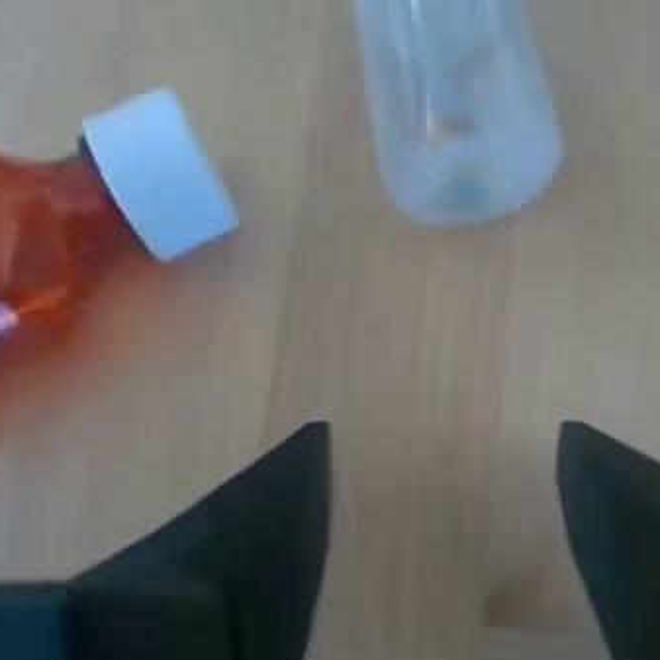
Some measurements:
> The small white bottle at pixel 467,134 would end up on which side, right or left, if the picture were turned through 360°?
right
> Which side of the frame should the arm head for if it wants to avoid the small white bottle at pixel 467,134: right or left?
left
